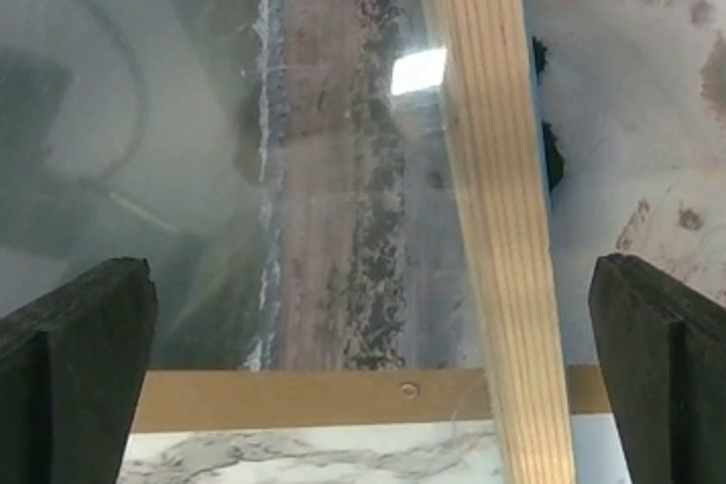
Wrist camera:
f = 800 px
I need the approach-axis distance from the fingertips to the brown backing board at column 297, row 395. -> It's 1.2 cm.
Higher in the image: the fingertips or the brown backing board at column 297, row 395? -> In the image, the fingertips appear higher than the brown backing board at column 297, row 395.
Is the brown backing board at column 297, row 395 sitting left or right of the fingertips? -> I'd say left.
